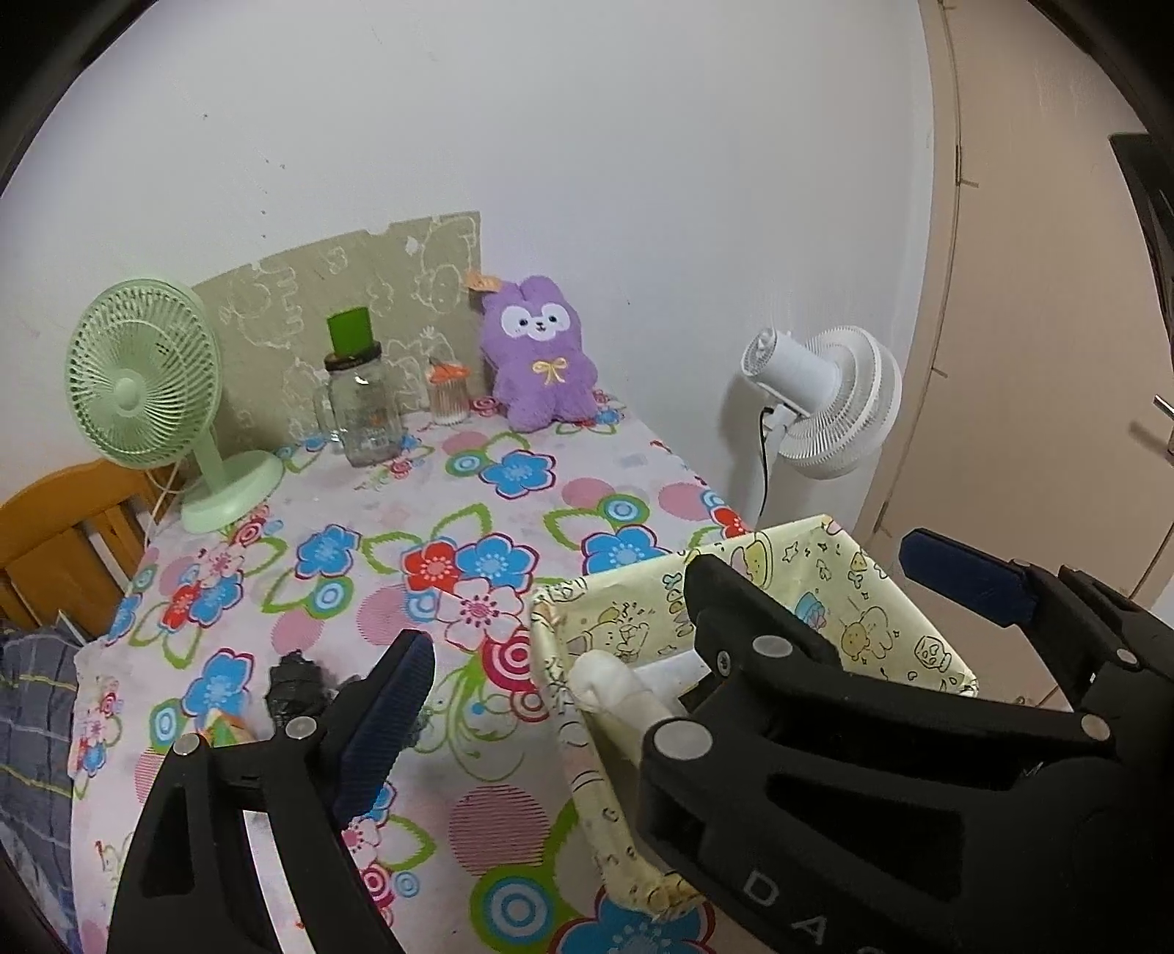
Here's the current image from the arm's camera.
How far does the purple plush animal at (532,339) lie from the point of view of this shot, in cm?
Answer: 53.3 centimeters
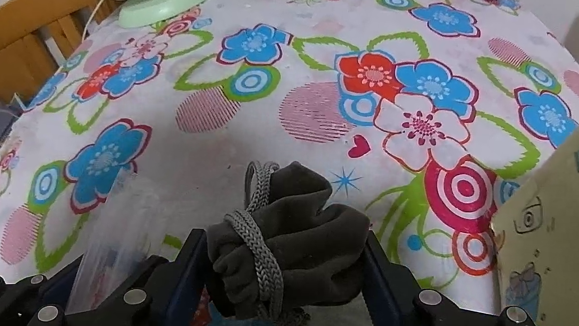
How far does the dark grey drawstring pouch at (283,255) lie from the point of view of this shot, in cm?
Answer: 9.3 centimeters
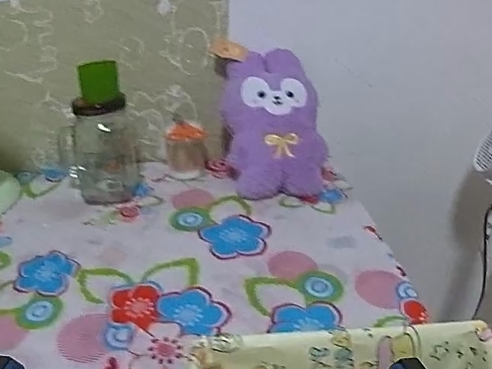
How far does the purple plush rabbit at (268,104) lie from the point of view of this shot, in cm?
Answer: 60.5 centimeters
